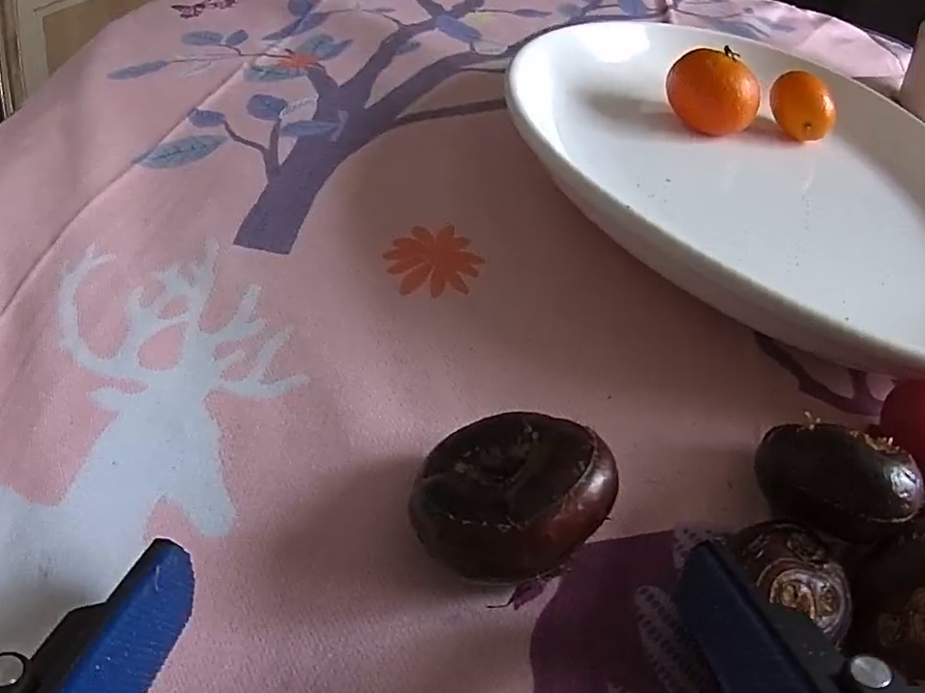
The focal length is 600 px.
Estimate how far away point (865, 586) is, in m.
0.105
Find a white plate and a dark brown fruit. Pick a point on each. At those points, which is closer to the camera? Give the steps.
White plate: at (869, 248), depth ≈ 19.5 cm
Dark brown fruit: at (509, 493), depth ≈ 11.2 cm
Depths: 11.2 < 19.5
Closer: dark brown fruit
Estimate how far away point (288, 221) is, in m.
0.209
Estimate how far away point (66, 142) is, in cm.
25.3
